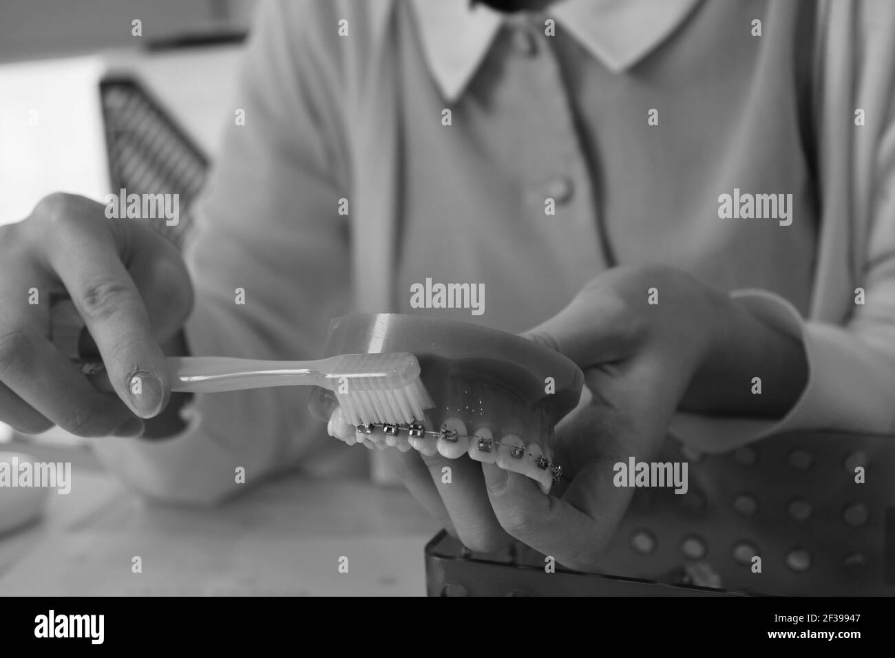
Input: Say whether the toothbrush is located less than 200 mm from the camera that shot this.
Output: No
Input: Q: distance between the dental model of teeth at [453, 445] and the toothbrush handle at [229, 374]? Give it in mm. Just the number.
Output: 81
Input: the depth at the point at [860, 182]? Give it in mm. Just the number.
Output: 504
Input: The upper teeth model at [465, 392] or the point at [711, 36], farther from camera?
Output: point at [711, 36]
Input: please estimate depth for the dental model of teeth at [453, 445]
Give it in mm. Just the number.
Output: 308
